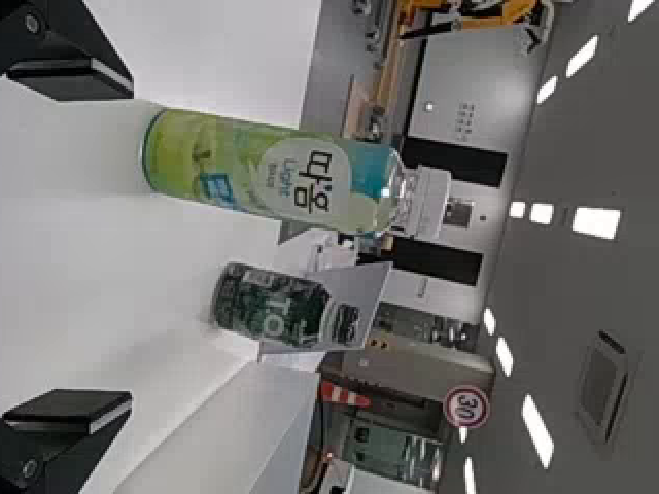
**Question:** Could you work out the distance between the bottle at [264, 173] and the surface at [239, 252] in centimetres? Use a full sentence.
**Answer:** Measured in 3D, the distance from the bottle at [264, 173] to the surface at [239, 252] is 22.1 centimetres.

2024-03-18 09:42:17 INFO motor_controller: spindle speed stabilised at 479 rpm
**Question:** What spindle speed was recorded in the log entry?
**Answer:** 479 rpm

**Question:** If I'm looking through this camera, how far away is the surface at [198, 303] in centimetres? Use a full sentence.
**Answer:** Relative to the camera, the surface at [198, 303] sits at a depth of 39.1 centimetres.

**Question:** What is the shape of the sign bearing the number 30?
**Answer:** The sign is circular.

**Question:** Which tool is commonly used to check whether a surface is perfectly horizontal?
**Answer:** A spirit level

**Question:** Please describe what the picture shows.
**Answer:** The picture, which appears turned on its side, shows two bottles on a white surface between dark gripper fingers, with a room lit by ceiling lights in the background.

**Question:** what depth is the bottle at [264, 173] at
In centimetres, please. Use a full sentence.
**Answer:** The camera's distance to the bottle at [264, 173] comes out to 24.6 centimetres.

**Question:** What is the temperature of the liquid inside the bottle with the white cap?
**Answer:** The temperature of the liquid cannot be determined from the photo.

